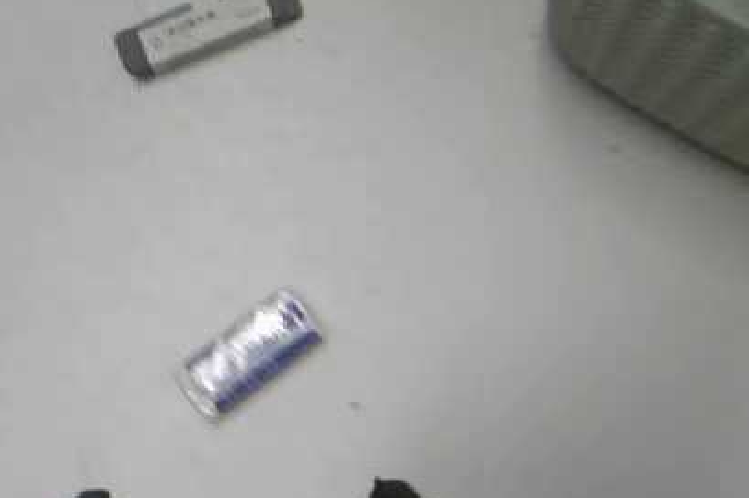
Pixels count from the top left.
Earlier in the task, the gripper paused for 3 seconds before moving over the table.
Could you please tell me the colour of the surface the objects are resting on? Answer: Light grey or off-white
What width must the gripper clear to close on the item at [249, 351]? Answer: 22 mm
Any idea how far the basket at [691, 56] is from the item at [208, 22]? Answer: 152 mm
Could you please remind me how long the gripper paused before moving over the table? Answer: 3 seconds
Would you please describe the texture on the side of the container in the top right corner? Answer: It has a ribbed, woven-looking texture.
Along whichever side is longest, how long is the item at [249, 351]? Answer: 51 mm
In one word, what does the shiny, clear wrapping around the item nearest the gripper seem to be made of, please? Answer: Plastic
